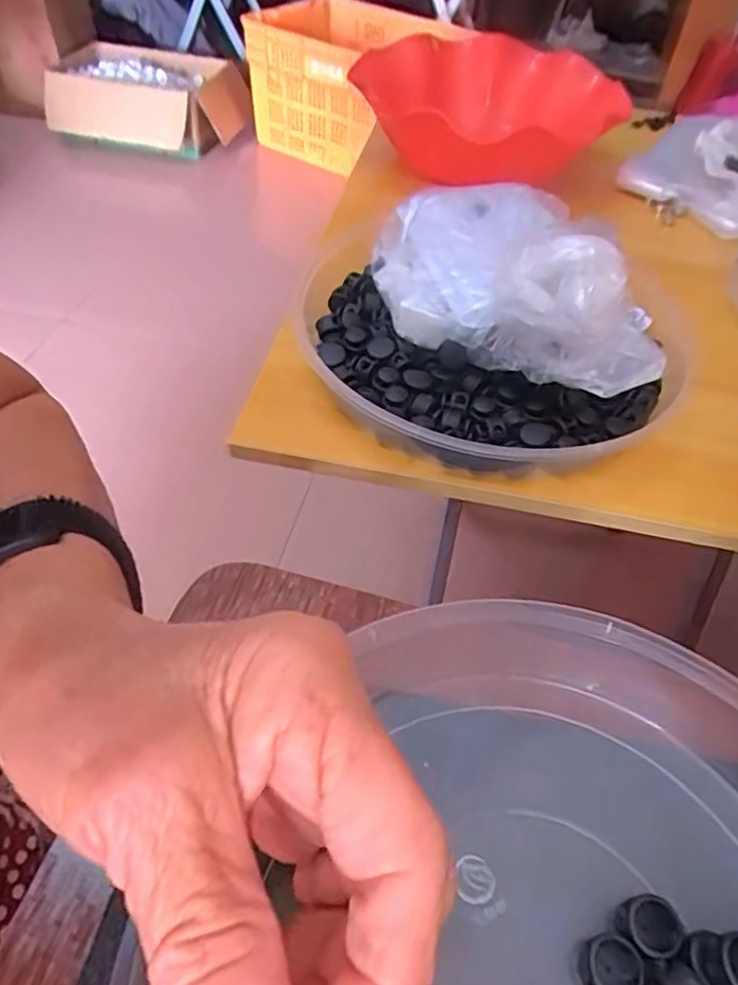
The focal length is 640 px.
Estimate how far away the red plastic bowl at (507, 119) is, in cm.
57.4
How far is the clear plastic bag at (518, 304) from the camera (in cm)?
36.9
